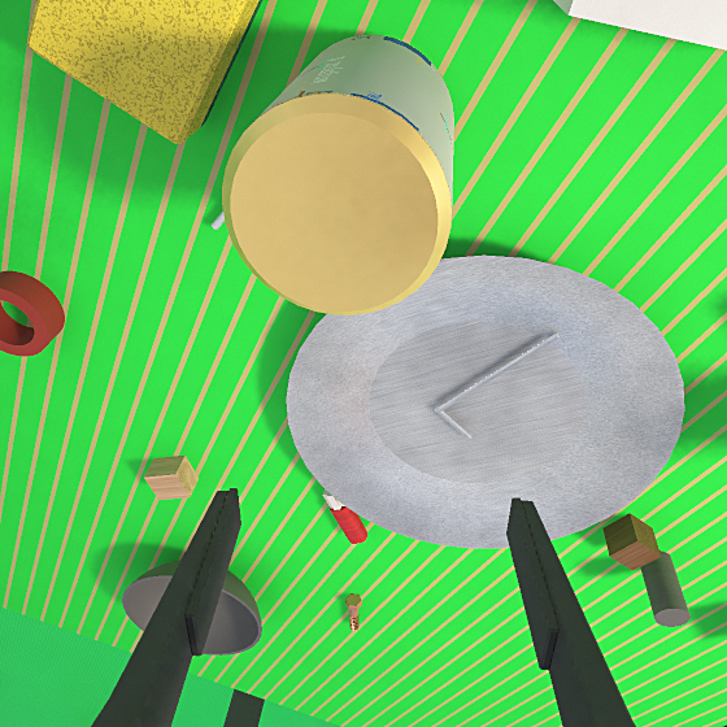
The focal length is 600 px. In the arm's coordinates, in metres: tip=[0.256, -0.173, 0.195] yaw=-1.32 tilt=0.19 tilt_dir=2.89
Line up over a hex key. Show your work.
Hex key: at (488, 379)
Going straight down, the gripper lands at: (415, 219)
Offset right in the image ≈ 0.047 m
Offset up in the image ≈ -0.090 m
Image right, in the arm's axes = (cos(yaw), sin(yaw)) = (cos(-1.32), sin(-1.32)) = (0.248, -0.969)
Image up, in the arm's axes = (-sin(yaw), cos(yaw)) = (0.969, 0.248)
Move = offset right × image right + offset up × image up = 0.047 × (0.248, -0.969) + (-0.090) × (0.969, 0.248) = (-0.076, -0.068) m
Goal = tip + move = (0.256, -0.173) + (-0.076, -0.068) = (0.180, -0.241) m
Distance to move = √((-0.076)² + (-0.068)²) = 0.102 m
Already lined up (within 0.02 m)? 0.102 ≥ 0.02, so no
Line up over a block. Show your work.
Block: at (172, 478)
Going straight down, the gripper lands at: (415, 219)
Offset right in the image ≈ -0.157 m
Offset up in the image ≈ -0.194 m
Image right, in the arm's axes = (cos(yaw), sin(yaw)) = (cos(-1.32), sin(-1.32)) = (0.248, -0.969)
Image up, in the arm's axes = (-sin(yaw), cos(yaw)) = (0.969, 0.248)
Move = offset right × image right + offset up × image up = -0.157 × (0.248, -0.969) + (-0.194) × (0.969, 0.248) = (-0.227, 0.104) m
Goal = tip + move = (0.256, -0.173) + (-0.227, 0.104) = (0.029, -0.069) m
Distance to move = √((-0.227)² + 0.104²) = 0.250 m
Already lined up (within 0.02 m)? 0.250 ≥ 0.02, so no
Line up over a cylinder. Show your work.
Cylinder: at (665, 592)
Going straight down, the gripper lands at: (415, 219)
Offset right in the image ≈ 0.183 m
Offset up in the image ≈ -0.239 m
Image right, in the arm's axes = (cos(yaw), sin(yaw)) = (cos(-1.32), sin(-1.32)) = (0.248, -0.969)
Image up, in the arm's axes = (-sin(yaw), cos(yaw)) = (0.969, 0.248)
Move = offset right × image right + offset up × image up = 0.183 × (0.248, -0.969) + (-0.239) × (0.969, 0.248) = (-0.186, -0.237) m
Goal = tip + move = (0.256, -0.173) + (-0.186, -0.237) = (0.070, -0.410) m
Distance to move = √((-0.186)² + (-0.237)²) = 0.301 m
Already lined up (within 0.02 m)? 0.301 ≥ 0.02, so no
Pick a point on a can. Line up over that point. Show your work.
Can: at (347, 179)
Going straight down, the gripper lands at: (415, 219)
Offset right in the image ≈ -0.018 m
Offset up in the image ≈ 0.059 m
Image right, in the arm's axes = (cos(yaw), sin(yaw)) = (cos(-1.32), sin(-1.32)) = (0.248, -0.969)
Image up, in the arm's axes = (-sin(yaw), cos(yaw)) = (0.969, 0.248)
Move = offset right × image right + offset up × image up = -0.018 × (0.248, -0.969) + 0.059 × (0.969, 0.248) = (0.053, 0.032) m
Goal = tip + move = (0.256, -0.173) + (0.053, 0.032) = (0.309, -0.141) m
Distance to move = √(0.053² + 0.032²) = 0.062 m
Already lined up (within 0.02 m)? 0.062 ≥ 0.02, so no
